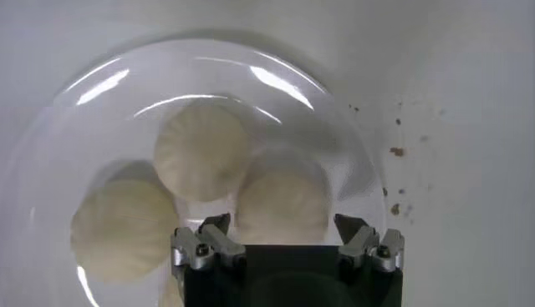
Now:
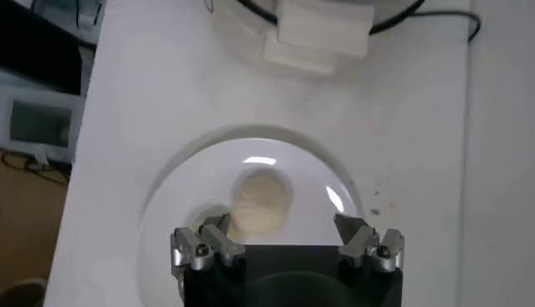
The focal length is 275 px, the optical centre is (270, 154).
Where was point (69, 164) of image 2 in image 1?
hidden
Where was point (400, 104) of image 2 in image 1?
out of view
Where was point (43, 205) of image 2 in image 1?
hidden
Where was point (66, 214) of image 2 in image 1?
out of view
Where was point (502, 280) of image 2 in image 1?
out of view
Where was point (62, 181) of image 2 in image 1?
hidden
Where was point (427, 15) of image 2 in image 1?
out of view
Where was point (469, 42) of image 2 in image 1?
out of view
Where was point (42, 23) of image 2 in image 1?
out of view
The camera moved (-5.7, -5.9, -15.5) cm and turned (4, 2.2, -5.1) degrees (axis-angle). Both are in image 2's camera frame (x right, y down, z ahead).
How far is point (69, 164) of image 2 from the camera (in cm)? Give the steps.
Match in image 1: hidden, so can't triangulate
Depth ≈ 87.0 cm
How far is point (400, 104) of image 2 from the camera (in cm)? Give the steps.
Match in image 1: out of view, so can't triangulate
Depth ≈ 44.2 cm
